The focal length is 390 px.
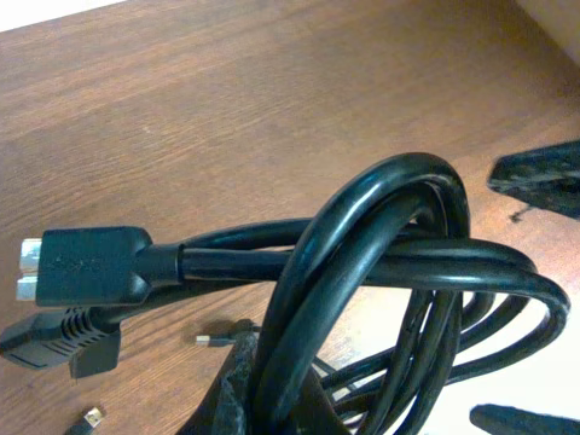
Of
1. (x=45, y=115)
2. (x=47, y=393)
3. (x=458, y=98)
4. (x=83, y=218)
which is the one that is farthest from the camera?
(x=458, y=98)

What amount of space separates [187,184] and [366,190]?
38.9 centimetres

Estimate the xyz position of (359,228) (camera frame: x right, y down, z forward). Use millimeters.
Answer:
(13, 2, 73)

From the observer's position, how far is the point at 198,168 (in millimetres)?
450

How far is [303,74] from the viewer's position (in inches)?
21.33

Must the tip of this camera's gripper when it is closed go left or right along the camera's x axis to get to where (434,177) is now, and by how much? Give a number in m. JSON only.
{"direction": "right", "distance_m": 0.034}

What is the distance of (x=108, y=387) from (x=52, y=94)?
32.9 cm

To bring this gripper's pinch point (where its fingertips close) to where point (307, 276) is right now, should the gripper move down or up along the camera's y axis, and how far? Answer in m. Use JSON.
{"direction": "up", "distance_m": 0.024}

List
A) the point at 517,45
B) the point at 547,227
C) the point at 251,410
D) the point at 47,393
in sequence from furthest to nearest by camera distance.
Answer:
1. the point at 517,45
2. the point at 547,227
3. the point at 47,393
4. the point at 251,410

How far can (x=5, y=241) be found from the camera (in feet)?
1.213

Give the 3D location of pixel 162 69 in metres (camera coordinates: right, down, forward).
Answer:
(-0.162, -0.187, 0.489)

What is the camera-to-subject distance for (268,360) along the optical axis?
6.7cm

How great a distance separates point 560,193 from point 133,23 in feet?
1.748

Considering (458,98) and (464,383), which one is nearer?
(464,383)

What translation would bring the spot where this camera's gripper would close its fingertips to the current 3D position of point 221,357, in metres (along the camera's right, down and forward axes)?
(-0.062, 0.102, 0.284)

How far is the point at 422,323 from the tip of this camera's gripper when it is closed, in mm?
47

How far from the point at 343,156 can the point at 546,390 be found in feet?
1.175

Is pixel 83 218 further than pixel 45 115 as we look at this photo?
No

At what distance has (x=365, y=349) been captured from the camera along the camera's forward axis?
41.7 cm

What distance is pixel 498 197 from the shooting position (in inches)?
21.36

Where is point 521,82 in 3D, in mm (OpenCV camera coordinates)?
(375, -219, 647)

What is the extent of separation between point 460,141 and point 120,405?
1.737ft

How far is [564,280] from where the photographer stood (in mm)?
517

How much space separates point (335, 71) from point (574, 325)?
451 millimetres

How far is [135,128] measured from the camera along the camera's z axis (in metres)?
0.450

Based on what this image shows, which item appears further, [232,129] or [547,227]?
[547,227]

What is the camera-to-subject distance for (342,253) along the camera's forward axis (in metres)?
0.070
